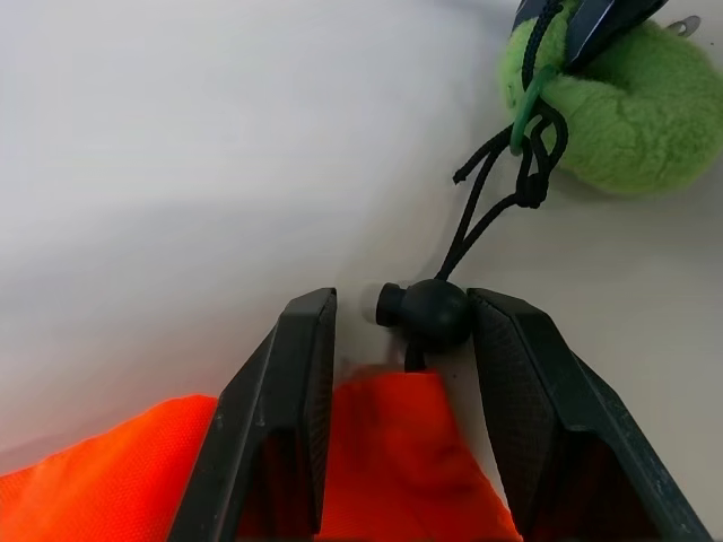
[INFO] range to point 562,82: 4.4 in
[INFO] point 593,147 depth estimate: 4.3 in
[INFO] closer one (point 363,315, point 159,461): Point 159,461
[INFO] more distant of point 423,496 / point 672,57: Point 672,57
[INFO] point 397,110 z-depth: 5.3 in
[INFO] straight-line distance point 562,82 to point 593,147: 0.7 in
